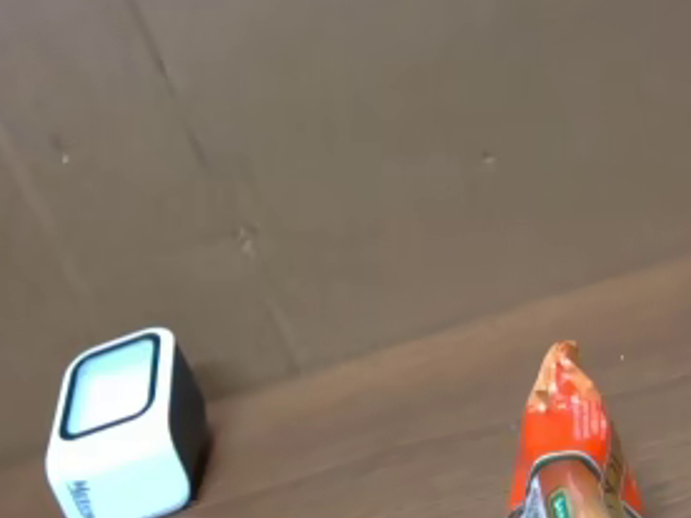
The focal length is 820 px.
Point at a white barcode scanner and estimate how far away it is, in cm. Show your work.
Location: (126, 446)
Edges: (47, 458), (203, 405)
Span in pixels = √((203 - 47)² + (458 - 405)²) = 165 px
True span ≈ 11.3 cm
Distance from the camera = focal length × true span / span in pixels = 820 × 11.3 / 165 = 56.2 cm
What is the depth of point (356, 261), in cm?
63.4
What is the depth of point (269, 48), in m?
0.57
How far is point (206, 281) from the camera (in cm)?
65.1
